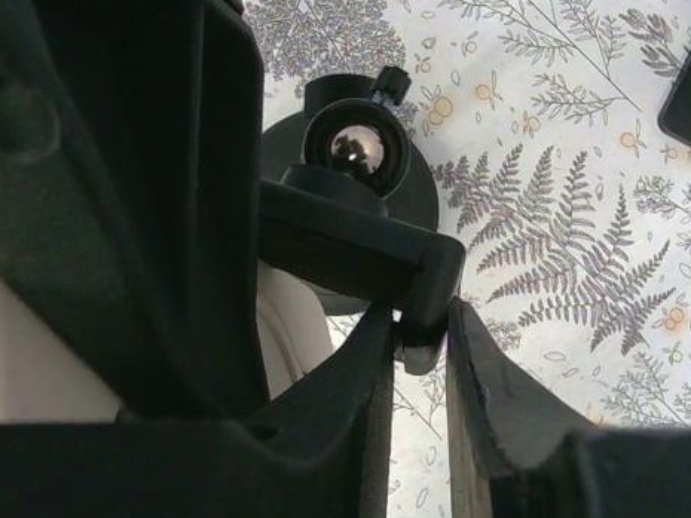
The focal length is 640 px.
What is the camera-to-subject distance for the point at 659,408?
36.0 cm

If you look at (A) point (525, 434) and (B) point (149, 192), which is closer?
(A) point (525, 434)

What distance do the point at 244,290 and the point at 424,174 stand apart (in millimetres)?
244

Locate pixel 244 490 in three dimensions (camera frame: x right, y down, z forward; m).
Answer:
(-0.006, 0.014, 0.041)

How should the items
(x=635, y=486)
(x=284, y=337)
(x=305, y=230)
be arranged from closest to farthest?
(x=635, y=486) → (x=305, y=230) → (x=284, y=337)

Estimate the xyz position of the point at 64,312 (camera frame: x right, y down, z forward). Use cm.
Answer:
(-3.1, 0.6, 7.6)

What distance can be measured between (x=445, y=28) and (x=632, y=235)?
0.525 feet

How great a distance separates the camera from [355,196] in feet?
0.477

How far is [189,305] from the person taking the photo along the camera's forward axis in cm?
9.6

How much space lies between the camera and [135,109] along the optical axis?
0.094m

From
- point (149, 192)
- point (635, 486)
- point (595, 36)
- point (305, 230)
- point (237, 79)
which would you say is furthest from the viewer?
point (595, 36)

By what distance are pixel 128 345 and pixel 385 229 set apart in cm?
6.7

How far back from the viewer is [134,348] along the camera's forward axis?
8.2cm

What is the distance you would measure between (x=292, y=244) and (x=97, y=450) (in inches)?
4.29

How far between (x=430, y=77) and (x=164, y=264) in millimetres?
293

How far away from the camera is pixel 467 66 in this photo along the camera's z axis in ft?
1.164

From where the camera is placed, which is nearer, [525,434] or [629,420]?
[525,434]

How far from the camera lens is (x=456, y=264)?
5.30 inches

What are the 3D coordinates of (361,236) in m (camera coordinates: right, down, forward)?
(0.004, -0.005, 0.137)

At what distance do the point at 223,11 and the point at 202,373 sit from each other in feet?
0.182

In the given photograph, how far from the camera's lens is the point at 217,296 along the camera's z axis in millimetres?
110

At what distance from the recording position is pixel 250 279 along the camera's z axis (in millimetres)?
118
